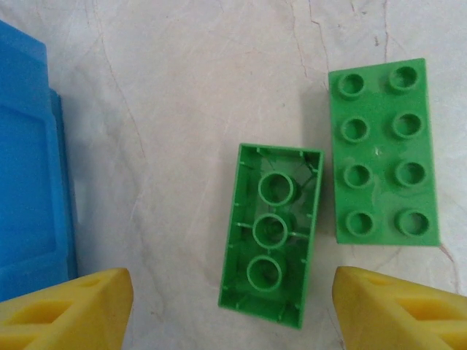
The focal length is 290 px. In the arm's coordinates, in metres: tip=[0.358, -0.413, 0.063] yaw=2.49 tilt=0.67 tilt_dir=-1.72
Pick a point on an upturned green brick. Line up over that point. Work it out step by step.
Upturned green brick: pixel (271, 233)
Where the gripper would land: (246, 274)
Error right in the picture ≈ 0.008 m
Error up in the picture ≈ 0.014 m
Picture right, in the arm's axes = (cos(yaw), sin(yaw)) = (cos(2.49), sin(2.49)) = (-0.795, 0.606)
Picture up, in the arm's axes = (-sin(yaw), cos(yaw)) = (-0.606, -0.795)
Move = error right · picture right + error up · picture up = 0.008 · (-0.795, 0.606) + 0.014 · (-0.606, -0.795) = (-0.015, -0.006) m
Target = tip + move = (0.358, -0.413) + (-0.015, -0.006) = (0.343, -0.419) m
Length of the move = √((-0.015)² + (-0.006)²) = 0.016 m
Already lined up (within 0.02 m)? 0.016 < 0.02, so yes
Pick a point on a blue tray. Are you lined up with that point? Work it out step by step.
Blue tray: pixel (29, 196)
Where the gripper would land: (246, 274)
Error right in the picture ≈ -0.095 m
Error up in the picture ≈ 0.031 m
Picture right, in the arm's axes = (cos(yaw), sin(yaw)) = (cos(2.49), sin(2.49)) = (-0.795, 0.606)
Picture up, in the arm's axes = (-sin(yaw), cos(yaw)) = (-0.606, -0.795)
Move = error right · picture right + error up · picture up = -0.095 · (-0.795, 0.606) + 0.031 · (-0.606, -0.795) = (0.057, -0.082) m
Target = tip + move = (0.358, -0.413) + (0.057, -0.082) = (0.415, -0.495) m
Length of the move = √(0.057² + (-0.082)²) = 0.100 m
Lined up (within 0.02 m)? 0.100 ≥ 0.02, so no
